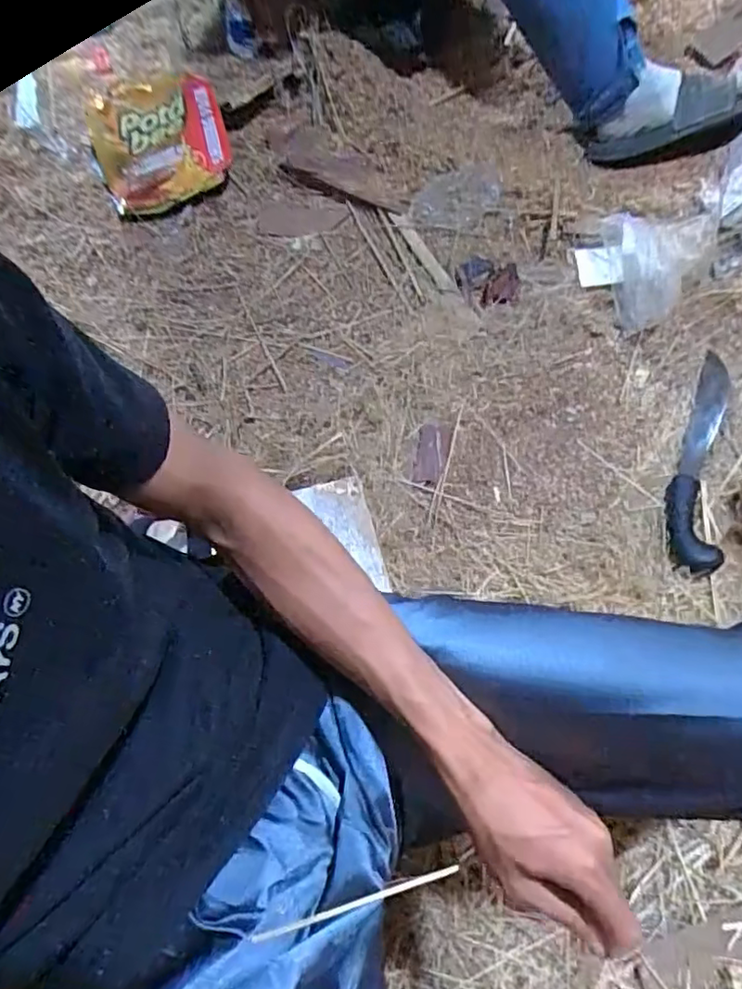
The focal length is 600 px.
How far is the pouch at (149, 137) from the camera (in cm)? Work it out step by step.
Edge pixels: (119, 80), (166, 212)
Real span: about 23.6 cm
Span in pixels = sqrt((166 - 119)^2 + (212 - 80)^2) = 140 px
Distance from the camera = focal length * real span / span in pixels = 600 * 23.6 / 140 = 101.1 cm
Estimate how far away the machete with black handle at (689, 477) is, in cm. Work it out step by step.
Edge pixels: (709, 350), (699, 575)
Real span: about 32.0 cm
Span in pixels = sqrt((709 - 699)^2 + (575 - 350)^2) = 225 px
Distance from the camera = focal length * real span / span in pixels = 600 * 32.0 / 225 = 85.3 cm
